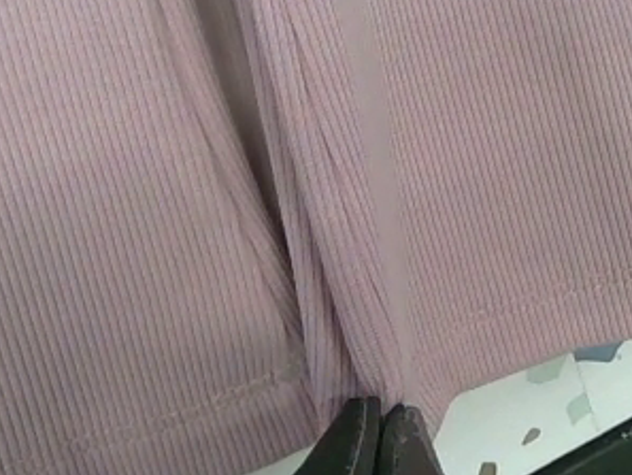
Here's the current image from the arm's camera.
The range from the camera to the surface at <184, 326> is 159 millimetres.
From the lens, the surface at <258, 101> is about 154 millimetres away.
The estimated depth of the surface at <501, 275> from the camera is 170 millimetres.
The segment joining the surface at <50, 37> and the surface at <258, 101> has a length of 36 millimetres.
From the lens, the surface at <347, 182> is about 152 millimetres away.
The scene depth at the surface at <50, 37> is 149 millimetres.
